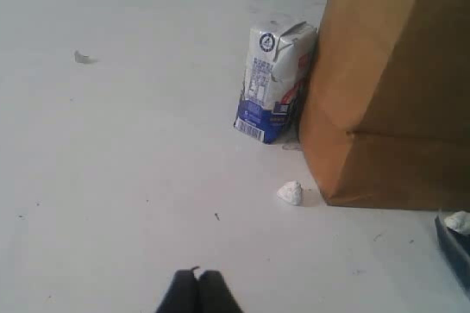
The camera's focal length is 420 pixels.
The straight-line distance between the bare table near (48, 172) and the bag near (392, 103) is 25.8 cm.
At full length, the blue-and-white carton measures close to 10.6 cm.
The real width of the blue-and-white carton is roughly 5.0 cm.
